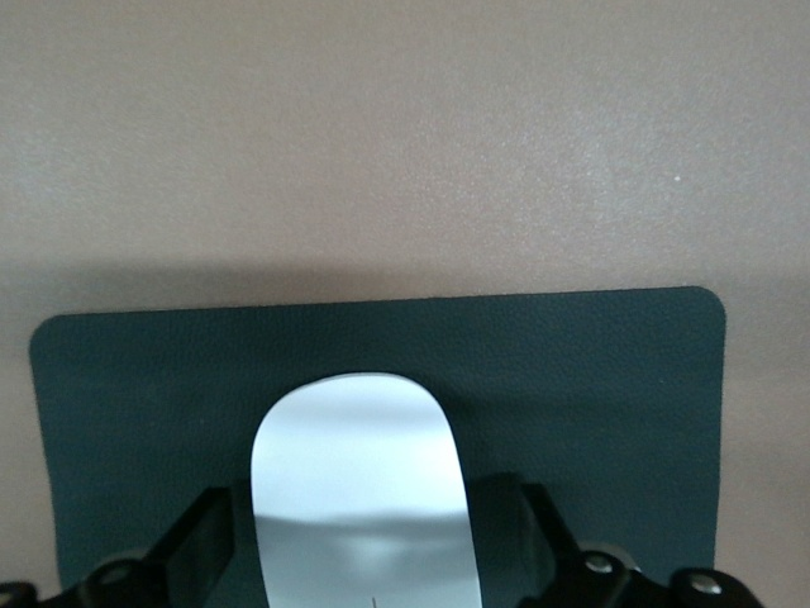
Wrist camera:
1. Is the white mouse near [358, 481] positioned less than 5.2 centimetres from the arm's fingertips? (Y/N)
Y
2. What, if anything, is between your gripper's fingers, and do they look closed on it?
A white mouse; fingers not closed on it
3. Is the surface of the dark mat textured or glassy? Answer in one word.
Textured
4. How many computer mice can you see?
There is one computer mouse in view.
